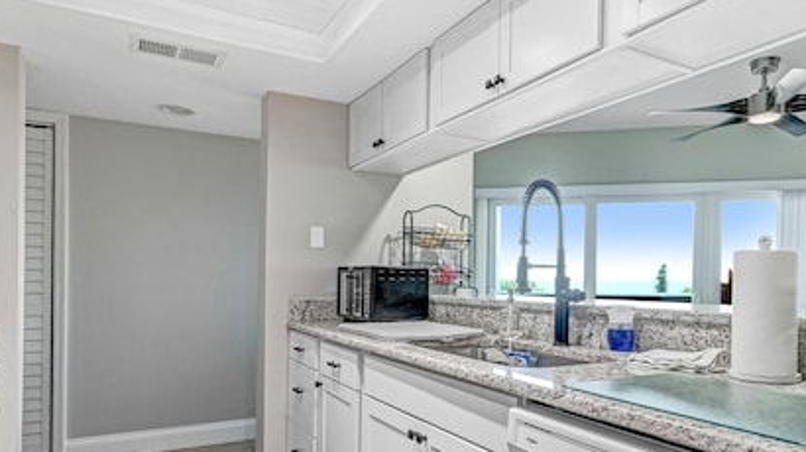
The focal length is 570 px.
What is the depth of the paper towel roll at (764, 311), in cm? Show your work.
Edge pixels: (764, 239), (764, 383)
Physical span ≈ 32.9 cm
Span in the image = 383 - 239 = 144 px
Distance from the camera = focal length × physical span / span in the image = 570 × 32.9 / 144 = 130.2 cm
